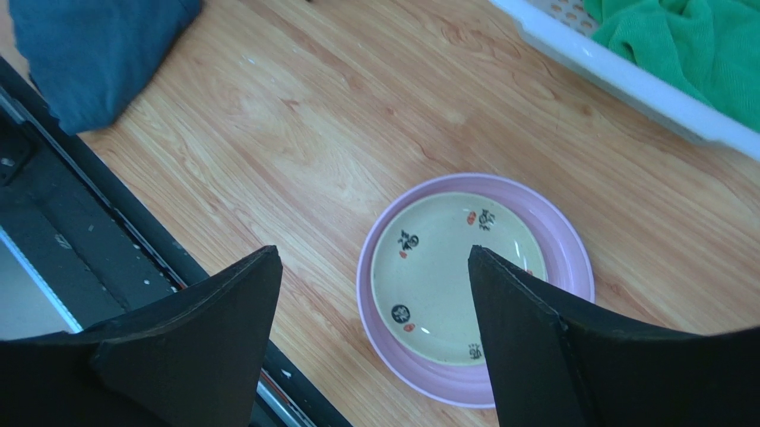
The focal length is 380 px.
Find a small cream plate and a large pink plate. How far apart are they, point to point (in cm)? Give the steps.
Small cream plate: pixel (449, 221), depth ≈ 35.5 cm
Large pink plate: pixel (458, 384), depth ≈ 33.5 cm
Gap in the image plane ≈ 14.3 cm
Depth gap = 35.5 - 33.5 = 2.0 cm
Straight-line distance = sqrt(gap in the image plane^2 + depth gap^2) = sqrt(14.3^2 + 2.0^2) = 14.4 cm
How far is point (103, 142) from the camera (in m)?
0.47
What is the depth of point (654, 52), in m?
0.26
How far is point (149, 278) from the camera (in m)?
0.43
